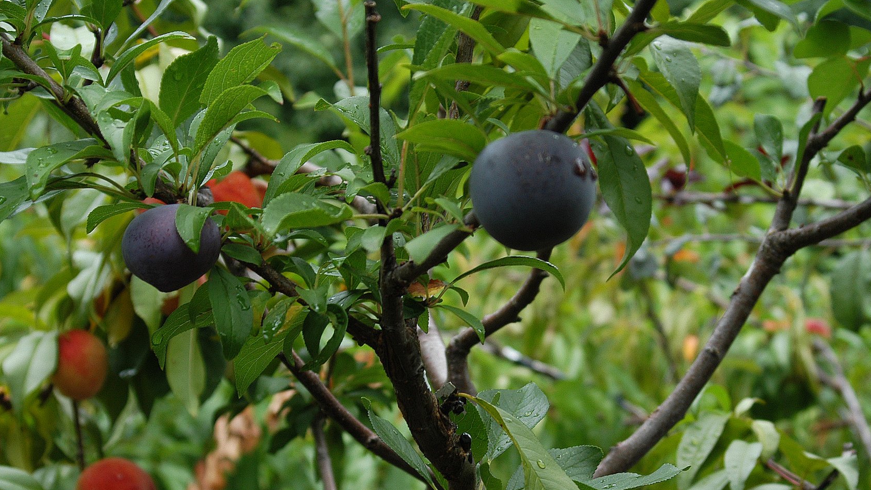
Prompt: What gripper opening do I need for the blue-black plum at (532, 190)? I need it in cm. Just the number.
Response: 5.0

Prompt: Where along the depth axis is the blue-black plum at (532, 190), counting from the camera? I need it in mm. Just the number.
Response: 543

